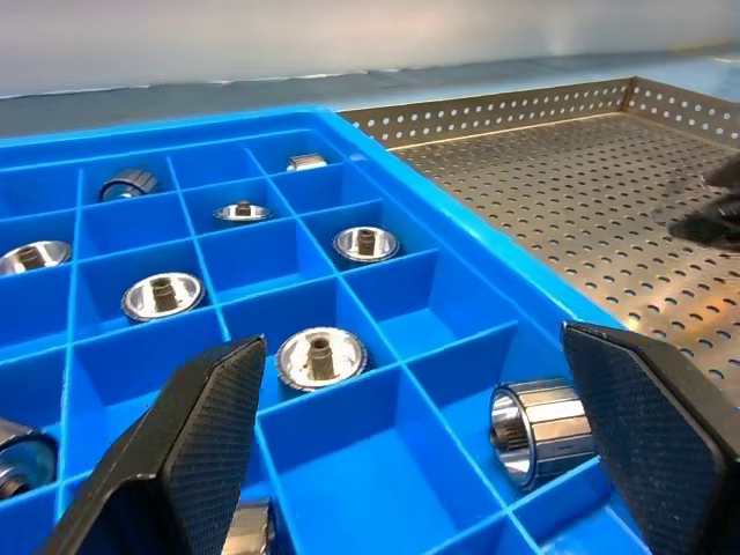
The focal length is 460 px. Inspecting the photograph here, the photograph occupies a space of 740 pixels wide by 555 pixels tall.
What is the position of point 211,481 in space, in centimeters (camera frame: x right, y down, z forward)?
(-2.6, 3.2, 7.1)

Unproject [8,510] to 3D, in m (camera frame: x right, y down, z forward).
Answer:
(-0.092, 0.058, 0.114)

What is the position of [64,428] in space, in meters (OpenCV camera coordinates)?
(-0.091, 0.044, 0.133)

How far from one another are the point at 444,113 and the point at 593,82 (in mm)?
223

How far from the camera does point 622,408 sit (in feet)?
0.261

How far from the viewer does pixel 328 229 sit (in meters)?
0.249

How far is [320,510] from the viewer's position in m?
0.151

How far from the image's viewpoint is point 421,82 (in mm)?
631

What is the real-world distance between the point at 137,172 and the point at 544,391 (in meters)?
0.257

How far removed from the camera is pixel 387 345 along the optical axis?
168mm

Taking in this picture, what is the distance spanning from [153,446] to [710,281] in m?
0.344

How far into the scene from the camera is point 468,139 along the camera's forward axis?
490mm

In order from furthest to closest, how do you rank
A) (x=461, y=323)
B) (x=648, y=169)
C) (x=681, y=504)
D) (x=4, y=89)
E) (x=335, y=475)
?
1. (x=4, y=89)
2. (x=648, y=169)
3. (x=461, y=323)
4. (x=335, y=475)
5. (x=681, y=504)

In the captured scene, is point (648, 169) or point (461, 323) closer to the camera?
point (461, 323)

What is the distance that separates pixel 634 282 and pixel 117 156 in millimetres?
335

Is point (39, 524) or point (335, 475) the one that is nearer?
point (39, 524)

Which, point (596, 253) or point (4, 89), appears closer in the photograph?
point (596, 253)

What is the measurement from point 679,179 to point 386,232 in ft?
1.136

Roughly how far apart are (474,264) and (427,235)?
0.120ft

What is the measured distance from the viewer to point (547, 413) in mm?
143

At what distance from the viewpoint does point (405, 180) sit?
0.242m

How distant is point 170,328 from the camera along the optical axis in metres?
0.174

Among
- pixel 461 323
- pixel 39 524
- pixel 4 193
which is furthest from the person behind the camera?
pixel 4 193
